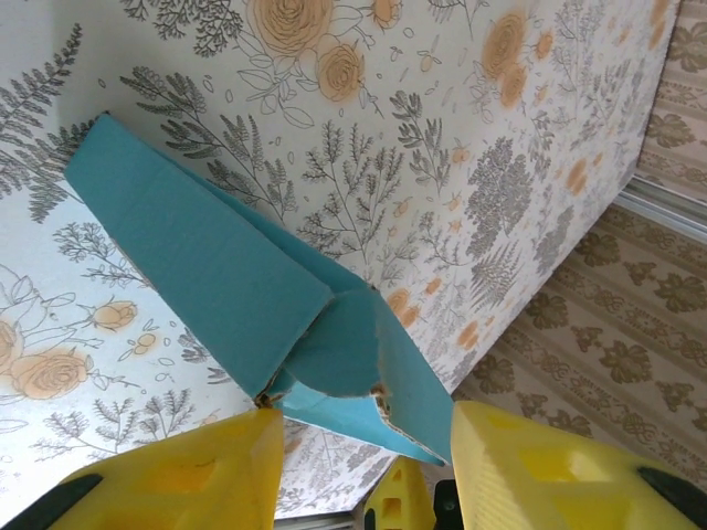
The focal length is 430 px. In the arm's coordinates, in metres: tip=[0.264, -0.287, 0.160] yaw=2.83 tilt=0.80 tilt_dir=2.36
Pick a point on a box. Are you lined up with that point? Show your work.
Box: at (210, 243)
Spot straight below the gripper: (117, 169)
Gap right in the image ≈ -0.003 m
Gap up in the image ≈ 0.019 m (measured in the arm's xy plane; from this camera angle, the point appears below the landing spot)
Image right, in the arm's axes = (cos(yaw), sin(yaw)) = (cos(2.83), sin(2.83)) = (-0.952, 0.307)
Image up, in the arm's axes = (-sin(yaw), cos(yaw)) = (-0.307, -0.952)
Move = gap right × image right + gap up × image up = -0.003 × (-0.952, 0.307) + 0.019 × (-0.307, -0.952) = (-0.003, -0.019) m
Goal = tip + move = (0.264, -0.287) + (-0.003, -0.019) = (0.261, -0.306) m
Distance to move = √((-0.003)² + (-0.019)²) = 0.019 m
Lined up (within 0.02 m)? 0.019 < 0.02, so yes
